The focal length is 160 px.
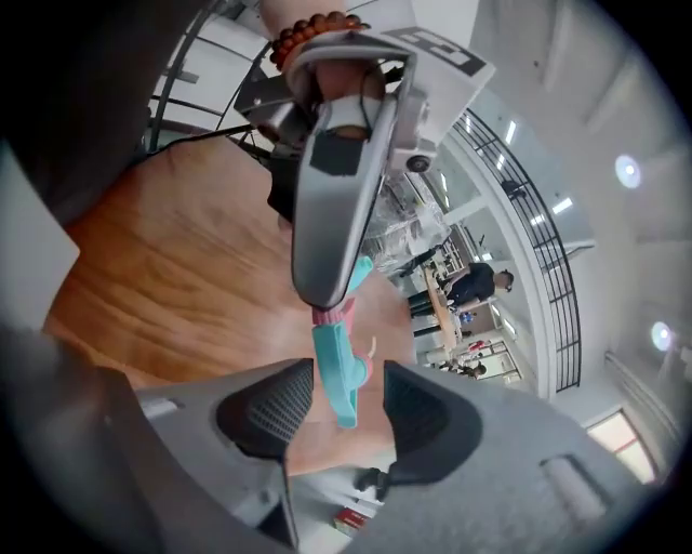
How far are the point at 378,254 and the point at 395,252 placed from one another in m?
0.078

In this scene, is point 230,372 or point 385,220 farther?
point 385,220

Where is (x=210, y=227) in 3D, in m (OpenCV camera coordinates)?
(-0.223, -0.082, 0.216)

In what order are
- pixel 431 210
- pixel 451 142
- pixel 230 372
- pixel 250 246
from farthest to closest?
1. pixel 451 142
2. pixel 431 210
3. pixel 250 246
4. pixel 230 372

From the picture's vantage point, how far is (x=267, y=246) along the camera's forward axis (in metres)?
0.295

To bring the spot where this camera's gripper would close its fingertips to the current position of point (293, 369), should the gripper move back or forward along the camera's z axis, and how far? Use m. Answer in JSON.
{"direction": "back", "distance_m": 0.036}

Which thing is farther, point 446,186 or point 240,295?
point 446,186

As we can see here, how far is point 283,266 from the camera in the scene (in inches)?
12.10

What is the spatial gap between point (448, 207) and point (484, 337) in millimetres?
4328

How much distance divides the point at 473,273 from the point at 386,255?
1.754 metres

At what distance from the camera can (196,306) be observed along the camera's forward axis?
6.62 inches

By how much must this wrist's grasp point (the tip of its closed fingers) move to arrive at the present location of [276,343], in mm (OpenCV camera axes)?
(-105, 51, 131)

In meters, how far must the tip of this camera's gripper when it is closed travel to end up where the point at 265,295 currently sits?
0.198

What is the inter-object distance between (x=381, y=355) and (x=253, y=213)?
478 millimetres

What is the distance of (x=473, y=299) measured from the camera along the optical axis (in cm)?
186.6

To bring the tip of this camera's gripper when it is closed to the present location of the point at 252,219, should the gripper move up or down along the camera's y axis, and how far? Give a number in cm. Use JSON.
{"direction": "up", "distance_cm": 16.9}

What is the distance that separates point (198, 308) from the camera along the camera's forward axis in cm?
17.0

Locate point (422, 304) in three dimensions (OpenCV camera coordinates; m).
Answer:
(0.968, 0.347, 1.995)

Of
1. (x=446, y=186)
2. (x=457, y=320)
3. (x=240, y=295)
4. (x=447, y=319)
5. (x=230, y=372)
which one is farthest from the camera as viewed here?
(x=457, y=320)

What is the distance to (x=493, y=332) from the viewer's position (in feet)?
13.639

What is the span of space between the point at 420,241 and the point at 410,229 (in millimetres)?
93

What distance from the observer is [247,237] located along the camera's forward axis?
10.47 inches

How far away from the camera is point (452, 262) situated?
337.2 centimetres

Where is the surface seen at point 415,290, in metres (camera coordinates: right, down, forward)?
(1.590, 0.297, 3.635)

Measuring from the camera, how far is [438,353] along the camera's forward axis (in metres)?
2.692

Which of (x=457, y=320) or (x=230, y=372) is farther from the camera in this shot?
(x=457, y=320)

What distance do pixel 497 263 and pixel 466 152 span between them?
8.543ft
